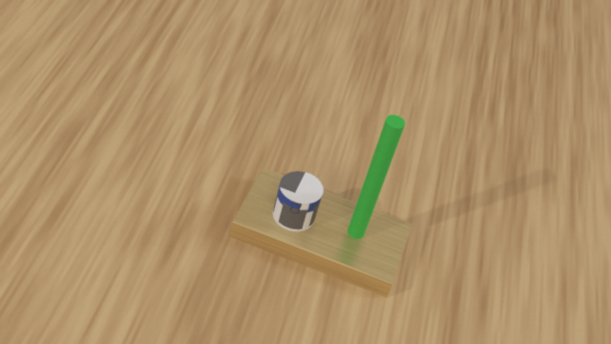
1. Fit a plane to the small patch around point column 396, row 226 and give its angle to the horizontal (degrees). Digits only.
0
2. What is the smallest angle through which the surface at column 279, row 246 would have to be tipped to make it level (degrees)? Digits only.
89
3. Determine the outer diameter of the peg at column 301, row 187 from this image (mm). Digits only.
17
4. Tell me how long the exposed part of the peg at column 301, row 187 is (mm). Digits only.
16
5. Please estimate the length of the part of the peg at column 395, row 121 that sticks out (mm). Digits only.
59
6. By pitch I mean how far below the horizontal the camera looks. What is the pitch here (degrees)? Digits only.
44
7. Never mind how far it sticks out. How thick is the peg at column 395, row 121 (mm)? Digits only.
7
